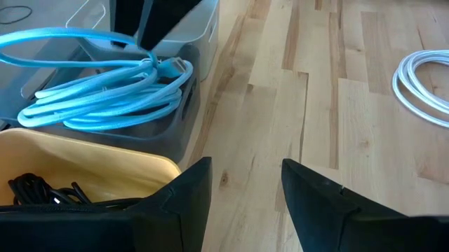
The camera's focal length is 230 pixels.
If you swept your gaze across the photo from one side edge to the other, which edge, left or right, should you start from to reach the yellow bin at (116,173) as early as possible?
left
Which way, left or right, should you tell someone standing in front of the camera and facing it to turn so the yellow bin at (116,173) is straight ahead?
right
